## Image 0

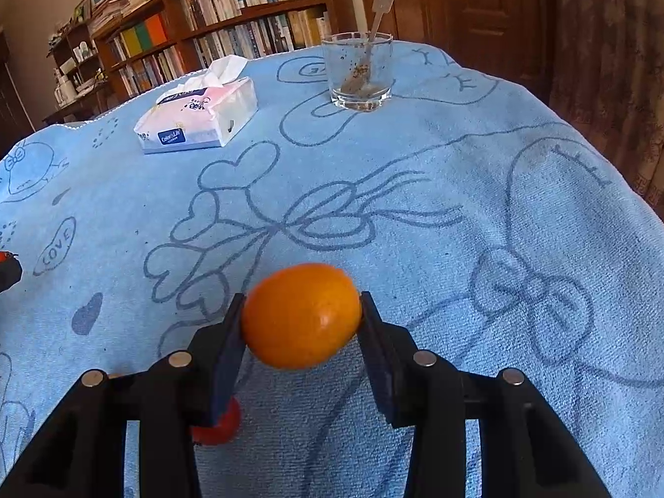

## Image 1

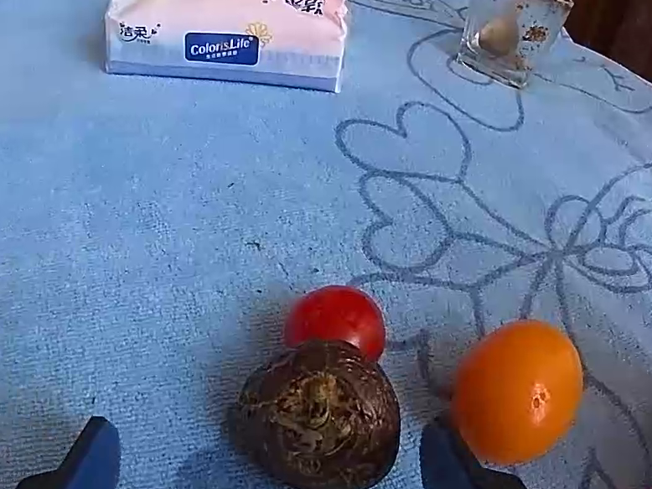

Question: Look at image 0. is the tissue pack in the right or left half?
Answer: Left.

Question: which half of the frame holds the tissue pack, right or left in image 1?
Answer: Left.

